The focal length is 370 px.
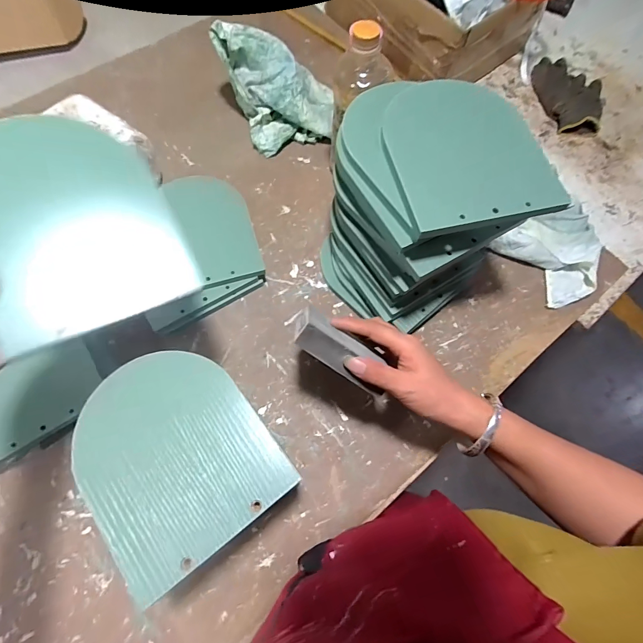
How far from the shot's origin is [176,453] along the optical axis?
308 mm

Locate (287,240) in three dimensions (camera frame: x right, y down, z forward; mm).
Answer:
(-51, -121, 545)

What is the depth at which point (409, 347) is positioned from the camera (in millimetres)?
350

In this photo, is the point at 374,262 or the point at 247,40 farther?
the point at 247,40

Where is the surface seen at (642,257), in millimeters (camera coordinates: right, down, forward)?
(507, -101, 581)

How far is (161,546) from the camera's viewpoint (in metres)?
0.284

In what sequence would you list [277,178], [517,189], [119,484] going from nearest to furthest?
[119,484], [517,189], [277,178]

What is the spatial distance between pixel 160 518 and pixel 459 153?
417 millimetres

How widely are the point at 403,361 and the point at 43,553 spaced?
0.437m

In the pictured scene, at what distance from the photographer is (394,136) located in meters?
0.365

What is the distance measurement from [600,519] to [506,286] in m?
0.316

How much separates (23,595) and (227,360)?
0.316 m

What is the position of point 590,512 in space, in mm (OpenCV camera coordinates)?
(229, 162, 313)

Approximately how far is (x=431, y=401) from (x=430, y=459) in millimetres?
152

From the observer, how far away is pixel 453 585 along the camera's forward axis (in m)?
0.211

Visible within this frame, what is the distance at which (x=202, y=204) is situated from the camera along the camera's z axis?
49.6 centimetres

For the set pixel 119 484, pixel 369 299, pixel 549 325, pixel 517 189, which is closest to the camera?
pixel 119 484

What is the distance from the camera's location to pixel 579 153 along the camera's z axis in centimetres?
66.5

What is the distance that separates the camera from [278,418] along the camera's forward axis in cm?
45.5

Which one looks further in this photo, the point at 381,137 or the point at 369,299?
the point at 369,299

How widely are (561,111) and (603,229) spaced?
0.784 ft

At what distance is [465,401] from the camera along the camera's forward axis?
0.341 metres

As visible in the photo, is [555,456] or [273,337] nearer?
[555,456]
